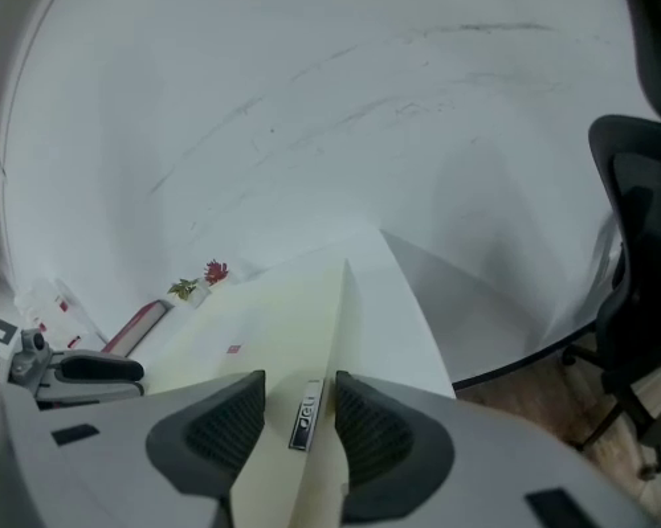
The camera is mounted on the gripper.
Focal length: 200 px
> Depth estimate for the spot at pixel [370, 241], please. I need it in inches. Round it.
Its depth is about 14 inches.
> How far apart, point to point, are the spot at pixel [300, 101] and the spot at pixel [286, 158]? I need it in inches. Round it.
Just about 4 inches.
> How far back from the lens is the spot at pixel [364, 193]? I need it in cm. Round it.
Approximately 36 centimetres.
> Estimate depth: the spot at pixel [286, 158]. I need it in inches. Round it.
I'd say 13 inches.
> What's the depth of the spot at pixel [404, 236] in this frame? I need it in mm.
It's 398 millimetres away.
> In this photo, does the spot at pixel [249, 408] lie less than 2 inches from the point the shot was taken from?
no
